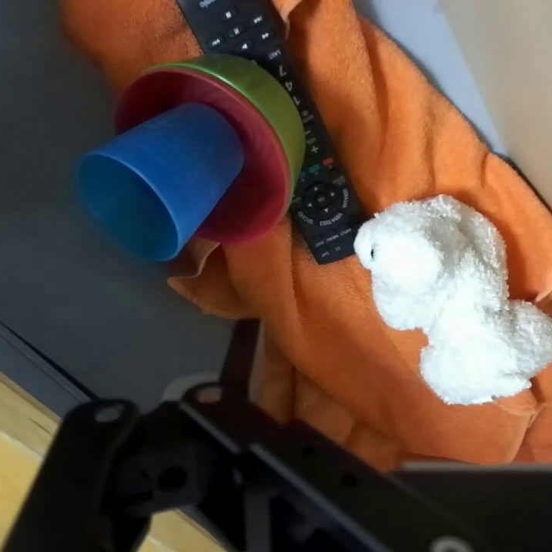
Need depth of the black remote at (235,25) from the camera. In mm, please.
It's 342 mm away.

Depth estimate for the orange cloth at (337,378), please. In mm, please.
About 523 mm.

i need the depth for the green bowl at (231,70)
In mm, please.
Maybe 311 mm.

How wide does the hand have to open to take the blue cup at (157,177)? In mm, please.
64 mm or so.

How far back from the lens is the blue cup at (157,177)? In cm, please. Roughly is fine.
It's roughly 30 cm from the lens.

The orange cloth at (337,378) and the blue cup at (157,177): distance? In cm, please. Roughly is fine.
Just about 29 cm.

